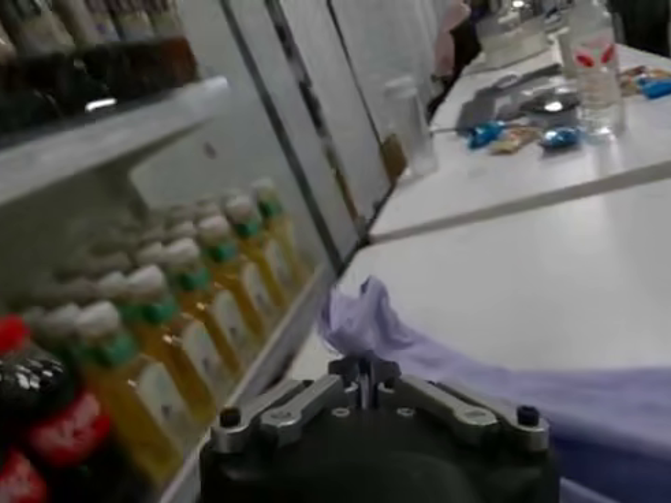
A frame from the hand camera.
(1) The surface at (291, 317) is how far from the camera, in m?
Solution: Approx. 0.71 m.
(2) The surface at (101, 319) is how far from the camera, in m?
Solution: Approx. 0.45 m.
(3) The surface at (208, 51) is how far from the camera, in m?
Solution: Approx. 1.68 m.
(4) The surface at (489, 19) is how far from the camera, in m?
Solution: Approx. 1.95 m.
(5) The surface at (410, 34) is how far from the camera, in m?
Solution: Approx. 4.61 m.
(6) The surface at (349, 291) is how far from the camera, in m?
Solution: Approx. 0.58 m.
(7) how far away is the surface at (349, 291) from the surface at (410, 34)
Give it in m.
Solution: Approx. 4.67 m.
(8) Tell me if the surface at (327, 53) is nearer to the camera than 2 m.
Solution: No.
